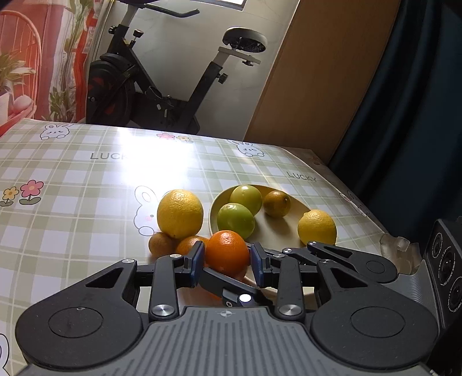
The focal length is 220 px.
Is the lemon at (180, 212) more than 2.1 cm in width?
yes

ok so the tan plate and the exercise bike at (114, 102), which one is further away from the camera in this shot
exercise bike

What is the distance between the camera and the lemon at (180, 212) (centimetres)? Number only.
21.7

